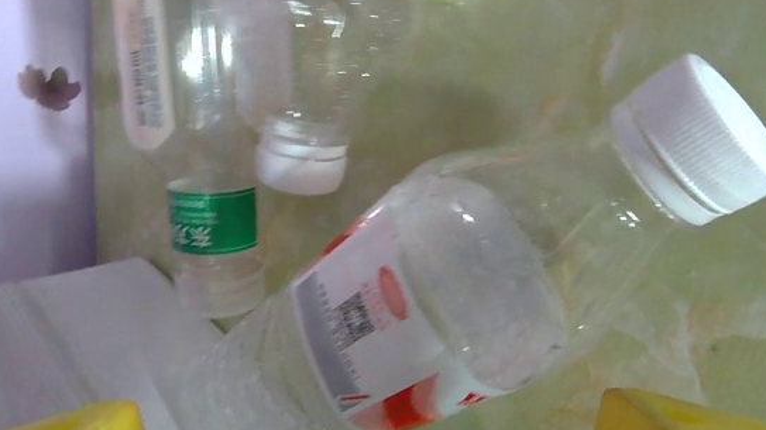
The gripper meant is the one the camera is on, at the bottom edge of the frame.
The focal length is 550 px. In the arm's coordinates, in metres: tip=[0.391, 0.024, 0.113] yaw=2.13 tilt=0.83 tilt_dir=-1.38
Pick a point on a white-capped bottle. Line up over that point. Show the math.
White-capped bottle: pixel (483, 274)
Where the gripper would land: (511, 343)
Error right in the image ~ -0.007 m
Error up in the image ~ 0.015 m
Image right, in the arm's axes = (cos(yaw), sin(yaw)) = (cos(2.13), sin(2.13)) = (-0.531, 0.848)
Image up, in the arm's axes = (-sin(yaw), cos(yaw)) = (-0.848, -0.531)
Move = error right * image right + error up * image up = -0.007 * (-0.531, 0.848) + 0.015 * (-0.848, -0.531) = (-0.009, -0.014) m
Target = tip + move = (0.391, 0.024) + (-0.009, -0.014) = (0.382, 0.010) m
Length of the move = sqrt((-0.009)**2 + (-0.014)**2) = 0.017 m
Lined up before moving (within 0.02 m)? 0.017 < 0.02, so yes
